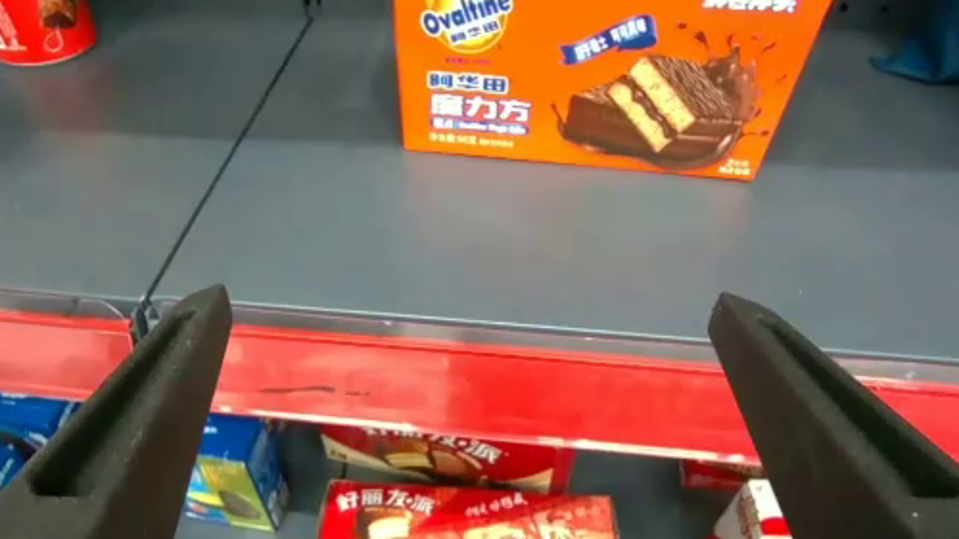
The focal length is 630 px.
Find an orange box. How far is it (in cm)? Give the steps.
Location: (585, 79)
Opposite edges: (399, 82), (795, 82)
Apparent size = 795 - 399 = 396 px
Actual size ≈ 17.1 cm
Depth = focal length · actual size / apparent size = 630 · 17.1 / 396 = 27.2 cm
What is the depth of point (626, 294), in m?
0.25
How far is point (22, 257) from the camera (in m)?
0.28
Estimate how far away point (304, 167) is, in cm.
31.8
